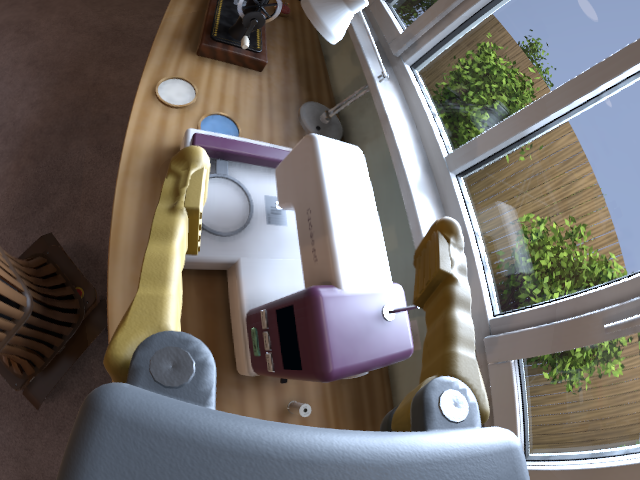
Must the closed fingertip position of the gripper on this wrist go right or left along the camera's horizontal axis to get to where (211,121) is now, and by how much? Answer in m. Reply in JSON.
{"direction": "left", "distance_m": 0.285}

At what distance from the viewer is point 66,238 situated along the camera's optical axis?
1020 millimetres

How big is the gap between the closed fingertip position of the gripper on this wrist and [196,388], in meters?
0.098

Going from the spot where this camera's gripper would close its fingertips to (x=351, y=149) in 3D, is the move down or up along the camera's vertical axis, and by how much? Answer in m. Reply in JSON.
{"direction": "up", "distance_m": 0.143}

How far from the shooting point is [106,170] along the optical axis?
3.979 ft

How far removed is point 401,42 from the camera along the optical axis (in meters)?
0.822

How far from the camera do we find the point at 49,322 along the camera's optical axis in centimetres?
61.3

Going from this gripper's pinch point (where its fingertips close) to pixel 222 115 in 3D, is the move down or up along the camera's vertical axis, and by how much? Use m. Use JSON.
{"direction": "up", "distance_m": 0.320}

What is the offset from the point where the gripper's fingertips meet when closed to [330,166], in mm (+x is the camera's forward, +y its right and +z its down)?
(335, 16, -100)

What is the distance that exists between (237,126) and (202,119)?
3.90 inches

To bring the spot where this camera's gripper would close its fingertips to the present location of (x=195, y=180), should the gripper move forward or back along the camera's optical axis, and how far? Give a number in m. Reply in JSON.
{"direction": "back", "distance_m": 0.032}

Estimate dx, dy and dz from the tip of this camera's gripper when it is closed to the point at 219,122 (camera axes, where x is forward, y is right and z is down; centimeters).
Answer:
(60.4, -26.7, -29.6)

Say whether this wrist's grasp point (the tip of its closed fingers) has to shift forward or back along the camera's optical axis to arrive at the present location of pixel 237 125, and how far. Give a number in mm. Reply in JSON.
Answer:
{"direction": "forward", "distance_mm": 625}

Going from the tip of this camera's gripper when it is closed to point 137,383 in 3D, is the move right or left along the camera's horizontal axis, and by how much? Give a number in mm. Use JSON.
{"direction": "left", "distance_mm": 35}

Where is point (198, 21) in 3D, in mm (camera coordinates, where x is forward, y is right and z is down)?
(821, -426, -765)

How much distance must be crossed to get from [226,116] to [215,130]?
0.060 m

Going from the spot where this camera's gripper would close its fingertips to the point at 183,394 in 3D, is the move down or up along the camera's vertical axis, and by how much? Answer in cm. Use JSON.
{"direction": "down", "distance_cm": 4.4}

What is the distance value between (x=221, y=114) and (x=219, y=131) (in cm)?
5.7

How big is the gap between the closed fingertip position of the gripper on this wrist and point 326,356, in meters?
0.272

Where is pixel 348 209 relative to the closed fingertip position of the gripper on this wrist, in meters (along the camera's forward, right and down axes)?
(0.325, 0.043, -0.031)
